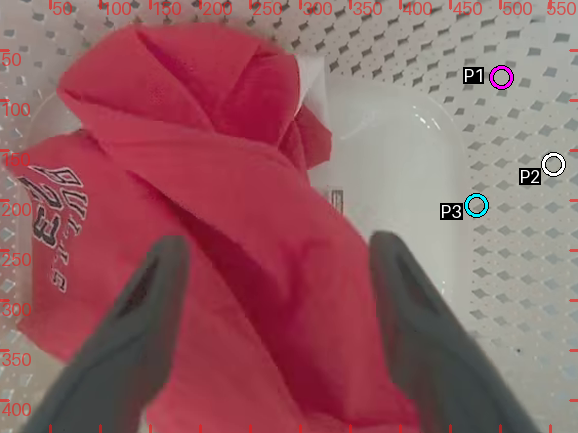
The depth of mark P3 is 22.8 cm.
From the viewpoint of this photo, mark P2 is 19.4 cm away.
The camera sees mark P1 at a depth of 20.3 cm.
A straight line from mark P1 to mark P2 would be 4.1 cm long.
